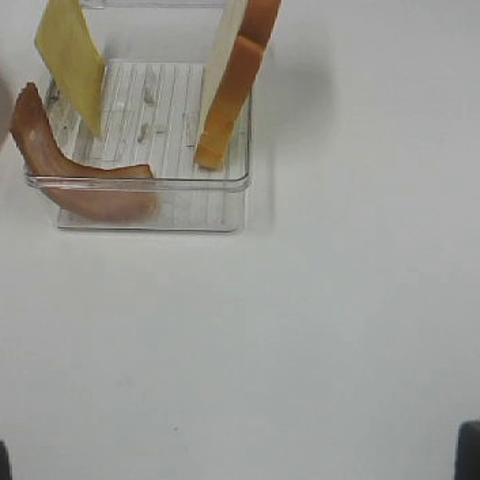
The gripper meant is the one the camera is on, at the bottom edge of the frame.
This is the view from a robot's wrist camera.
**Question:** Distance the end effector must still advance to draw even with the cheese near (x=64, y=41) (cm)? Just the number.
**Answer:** 38.6

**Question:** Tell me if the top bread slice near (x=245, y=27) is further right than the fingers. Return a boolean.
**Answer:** True

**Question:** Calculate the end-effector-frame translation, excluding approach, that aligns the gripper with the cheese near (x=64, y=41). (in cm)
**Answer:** left by 9.7 / up by 7.1

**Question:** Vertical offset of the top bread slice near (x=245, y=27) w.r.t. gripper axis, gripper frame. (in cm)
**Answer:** up by 7.9

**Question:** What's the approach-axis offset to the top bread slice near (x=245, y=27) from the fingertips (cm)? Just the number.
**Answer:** 30.3

